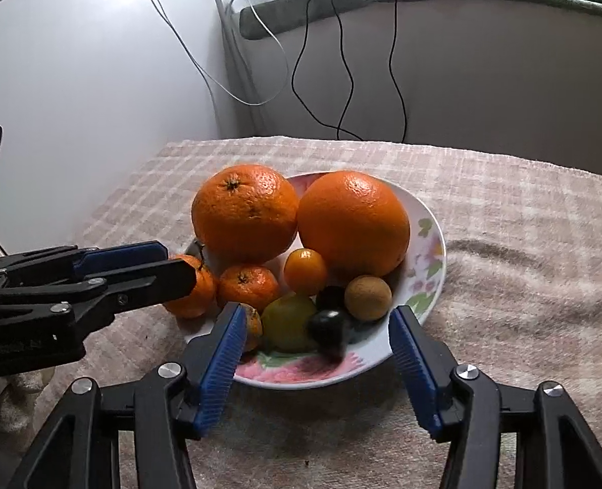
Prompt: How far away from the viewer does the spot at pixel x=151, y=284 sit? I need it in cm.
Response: 12.4

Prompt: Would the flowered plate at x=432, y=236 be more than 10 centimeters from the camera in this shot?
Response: yes

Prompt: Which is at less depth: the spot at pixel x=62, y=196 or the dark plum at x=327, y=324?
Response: dark plum at x=327, y=324

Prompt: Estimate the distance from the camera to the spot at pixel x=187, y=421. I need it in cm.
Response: 6.4

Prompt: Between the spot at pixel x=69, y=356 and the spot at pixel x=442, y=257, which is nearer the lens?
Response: spot at pixel x=69, y=356

